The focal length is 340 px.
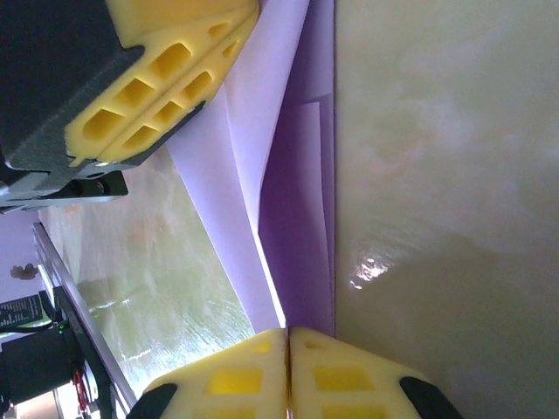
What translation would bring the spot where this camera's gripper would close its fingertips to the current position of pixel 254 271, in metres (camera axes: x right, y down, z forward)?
(-0.010, -0.017, 0.016)

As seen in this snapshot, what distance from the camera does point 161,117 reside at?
0.330 ft

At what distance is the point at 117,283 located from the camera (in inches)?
9.28

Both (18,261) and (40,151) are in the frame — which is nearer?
(40,151)

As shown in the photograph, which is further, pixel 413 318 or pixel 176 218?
pixel 176 218

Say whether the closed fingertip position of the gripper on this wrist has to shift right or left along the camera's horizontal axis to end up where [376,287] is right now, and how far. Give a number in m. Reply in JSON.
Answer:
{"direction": "right", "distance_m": 0.019}

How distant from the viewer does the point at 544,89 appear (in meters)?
0.050

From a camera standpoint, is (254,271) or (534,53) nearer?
(534,53)

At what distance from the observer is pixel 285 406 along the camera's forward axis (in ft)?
0.197

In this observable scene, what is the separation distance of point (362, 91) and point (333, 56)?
0.011 m

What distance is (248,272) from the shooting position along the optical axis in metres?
0.112

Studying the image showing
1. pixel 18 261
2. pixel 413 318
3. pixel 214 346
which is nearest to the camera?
pixel 413 318

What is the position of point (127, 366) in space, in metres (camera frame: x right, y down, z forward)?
(-0.113, 0.114, 0.246)

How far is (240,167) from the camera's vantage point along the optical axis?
103 mm

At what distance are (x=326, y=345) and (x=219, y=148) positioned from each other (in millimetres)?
70

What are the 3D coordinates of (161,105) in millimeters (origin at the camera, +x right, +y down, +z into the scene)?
(-33, -29, 92)

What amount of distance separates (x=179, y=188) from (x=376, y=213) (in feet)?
0.309

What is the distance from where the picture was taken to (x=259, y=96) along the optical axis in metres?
0.091

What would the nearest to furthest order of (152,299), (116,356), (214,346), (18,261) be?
1. (214,346)
2. (152,299)
3. (116,356)
4. (18,261)

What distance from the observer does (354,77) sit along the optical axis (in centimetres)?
7.3

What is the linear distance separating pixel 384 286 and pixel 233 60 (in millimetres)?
75

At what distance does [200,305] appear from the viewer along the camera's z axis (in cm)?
14.4

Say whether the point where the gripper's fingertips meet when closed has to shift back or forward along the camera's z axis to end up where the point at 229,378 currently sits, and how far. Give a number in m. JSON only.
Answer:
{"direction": "back", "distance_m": 0.021}

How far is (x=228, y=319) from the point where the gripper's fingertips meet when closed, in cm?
4.1

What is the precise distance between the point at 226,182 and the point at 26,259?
655mm

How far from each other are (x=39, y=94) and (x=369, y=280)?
0.079 metres

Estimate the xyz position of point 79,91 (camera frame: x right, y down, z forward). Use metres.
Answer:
(-0.040, -0.023, 0.066)
